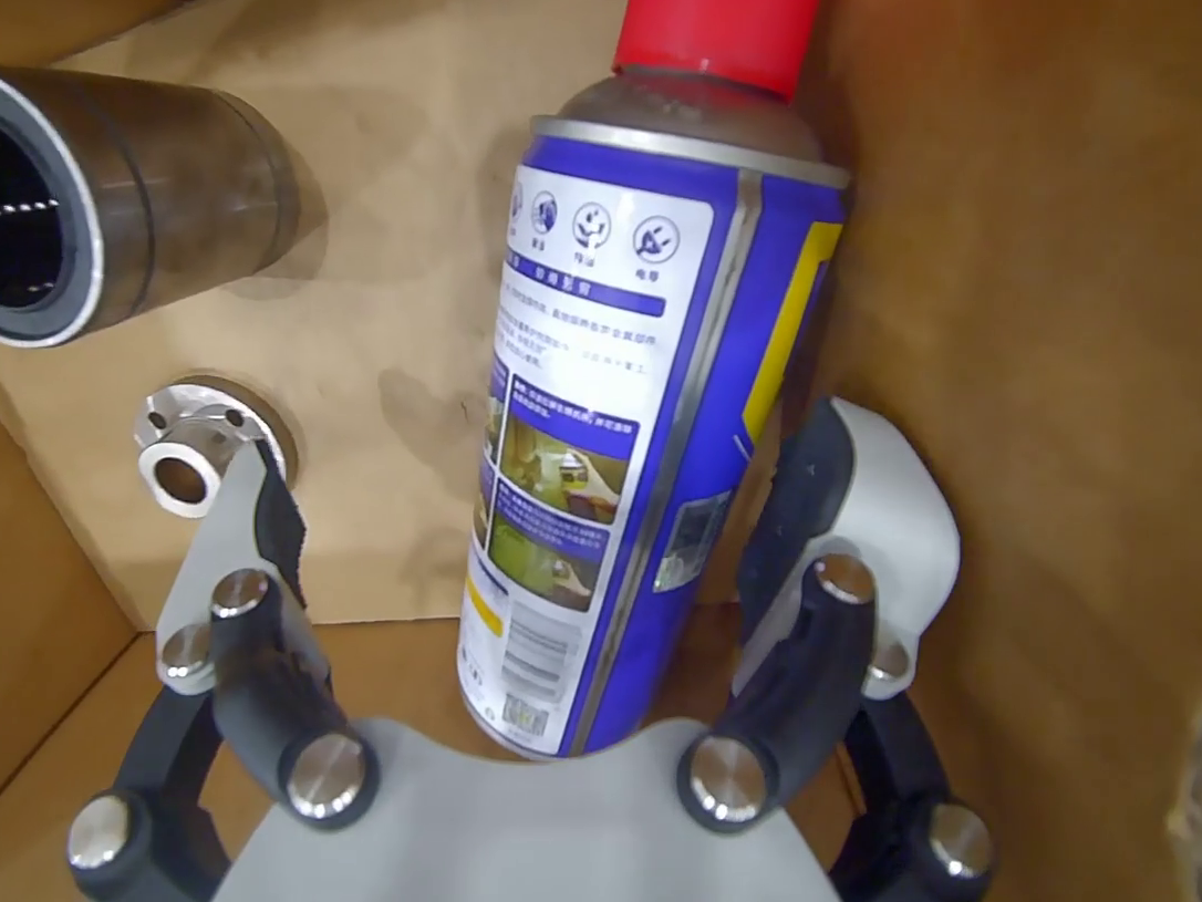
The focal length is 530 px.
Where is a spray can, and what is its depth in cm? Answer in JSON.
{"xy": [674, 208], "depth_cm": 8.4}
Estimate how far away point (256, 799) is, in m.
0.15
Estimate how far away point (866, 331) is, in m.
0.11
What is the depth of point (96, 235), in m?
0.09
